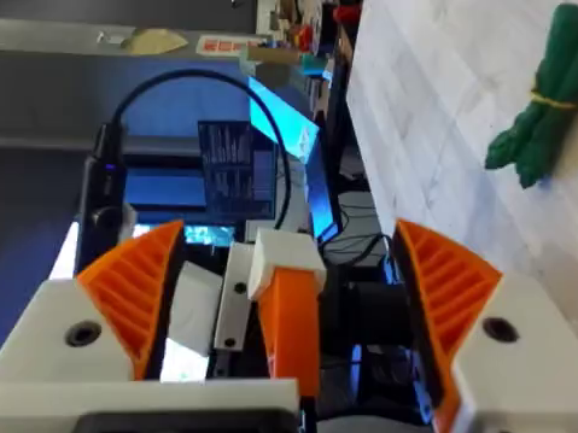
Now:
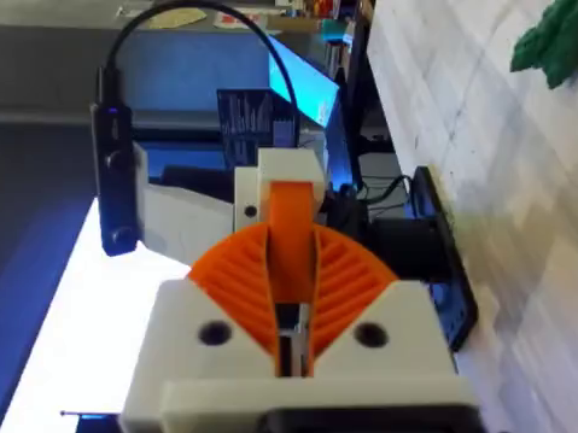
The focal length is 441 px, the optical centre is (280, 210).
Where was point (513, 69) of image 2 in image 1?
[488, 166]
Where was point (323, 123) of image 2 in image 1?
[304, 160]
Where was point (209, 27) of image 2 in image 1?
[191, 55]
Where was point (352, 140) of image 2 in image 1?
[332, 180]
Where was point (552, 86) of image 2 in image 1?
[524, 186]
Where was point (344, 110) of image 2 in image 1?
[324, 149]
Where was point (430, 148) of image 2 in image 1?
[408, 209]
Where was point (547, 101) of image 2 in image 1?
[520, 197]
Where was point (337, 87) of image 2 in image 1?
[317, 128]
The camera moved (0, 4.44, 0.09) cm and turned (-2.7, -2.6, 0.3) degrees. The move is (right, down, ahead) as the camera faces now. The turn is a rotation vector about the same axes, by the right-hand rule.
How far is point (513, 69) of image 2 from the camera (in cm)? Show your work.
Match in image 1: (488, 166)
Lens distortion: small
With the camera's turn undone = (488, 166) rotated by (2.7, 2.6, -0.3) degrees = (514, 142)
Disparity in y = 142 − 69 = 73 px
Pixels from centre = 142 − 210 = -68 px
Depth = (focal length × move down − pixels from centre × move ahead) / disparity = (441 × 4.44 − (-68) × 0.09) / 73 = (1958.04 − (-6.12)) / 73 = 1964.16 / 73 = 26.9 cm
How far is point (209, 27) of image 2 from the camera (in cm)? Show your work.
Match in image 1: (191, 55)
Lens distortion: small
With the camera's turn undone = (191, 55) rotated by (2.7, 2.6, -0.3) degrees = (209, 33)
Disparity in y = 33 − 27 = 6 px, too small to triangulate
Estimated depth ≈ 298.7 cm
